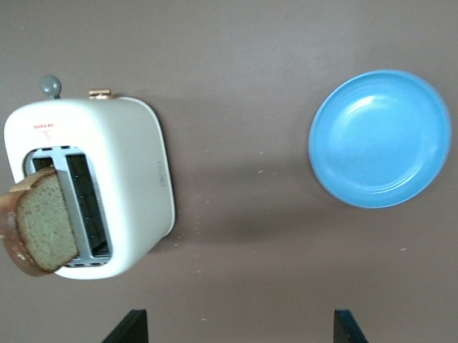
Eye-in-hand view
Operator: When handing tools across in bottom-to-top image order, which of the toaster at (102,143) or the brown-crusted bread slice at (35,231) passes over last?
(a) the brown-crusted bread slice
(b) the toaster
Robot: (b) the toaster
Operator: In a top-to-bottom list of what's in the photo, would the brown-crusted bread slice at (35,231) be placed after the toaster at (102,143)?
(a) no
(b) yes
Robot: (b) yes
